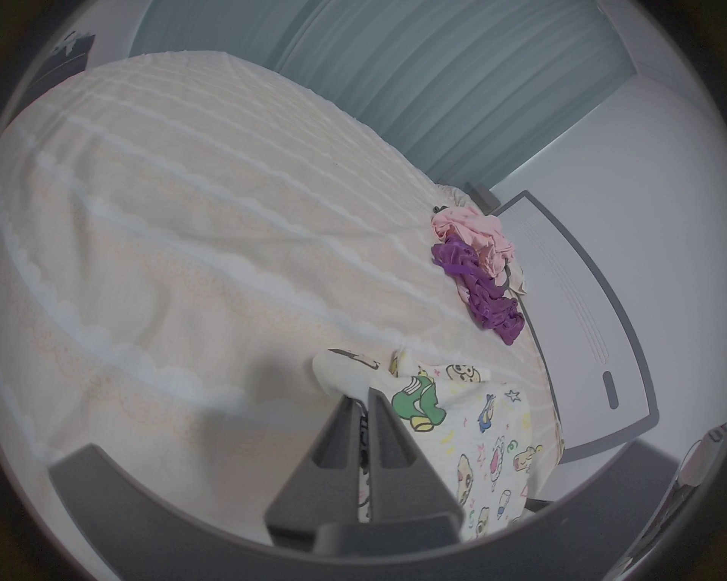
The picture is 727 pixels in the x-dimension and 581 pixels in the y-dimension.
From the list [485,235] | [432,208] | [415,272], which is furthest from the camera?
[432,208]

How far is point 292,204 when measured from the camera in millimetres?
192

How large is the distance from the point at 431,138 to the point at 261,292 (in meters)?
1.52

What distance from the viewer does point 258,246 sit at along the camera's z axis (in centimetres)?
14.0

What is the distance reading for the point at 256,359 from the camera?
0.10 meters

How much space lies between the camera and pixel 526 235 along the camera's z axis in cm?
93.0

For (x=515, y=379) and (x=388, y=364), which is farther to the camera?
(x=515, y=379)

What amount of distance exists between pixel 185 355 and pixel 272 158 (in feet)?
0.81

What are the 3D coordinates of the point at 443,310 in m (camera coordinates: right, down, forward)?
(0.121, 0.029, 0.279)

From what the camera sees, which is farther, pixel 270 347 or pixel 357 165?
pixel 357 165

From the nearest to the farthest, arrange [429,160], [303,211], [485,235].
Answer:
[303,211], [485,235], [429,160]

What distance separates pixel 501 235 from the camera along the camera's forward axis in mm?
547

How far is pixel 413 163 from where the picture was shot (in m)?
1.25

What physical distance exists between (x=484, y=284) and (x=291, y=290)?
0.37 metres

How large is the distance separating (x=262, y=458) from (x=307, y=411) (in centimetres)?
3.9

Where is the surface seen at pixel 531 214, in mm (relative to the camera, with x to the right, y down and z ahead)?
(1052, -478, 936)

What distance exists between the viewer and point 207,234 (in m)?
0.12

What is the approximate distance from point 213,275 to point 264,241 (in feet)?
0.17

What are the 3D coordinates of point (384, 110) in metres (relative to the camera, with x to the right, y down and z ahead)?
(0.140, -1.138, 0.958)

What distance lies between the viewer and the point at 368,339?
165 mm

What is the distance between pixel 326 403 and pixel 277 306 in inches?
2.86

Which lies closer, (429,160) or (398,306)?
(398,306)

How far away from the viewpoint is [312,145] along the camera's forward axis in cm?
30.4
